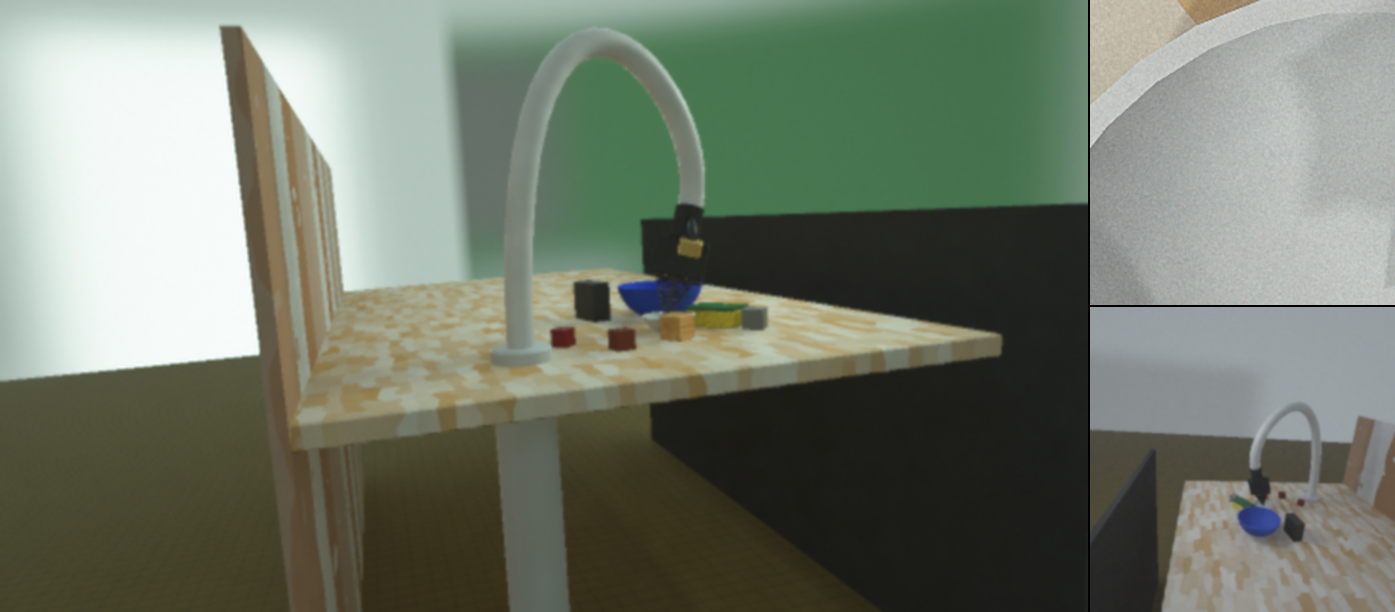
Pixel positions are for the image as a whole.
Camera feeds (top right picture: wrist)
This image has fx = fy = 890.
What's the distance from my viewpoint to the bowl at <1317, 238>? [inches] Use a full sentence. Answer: Looking through the camera, the bowl at <1317, 238> is about 5.1 inches away.
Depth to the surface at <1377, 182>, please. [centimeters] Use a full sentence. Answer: The distance between the lens and the surface at <1377, 182> is 13.1 centimeters.
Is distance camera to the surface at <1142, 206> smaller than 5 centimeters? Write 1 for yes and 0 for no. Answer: 0
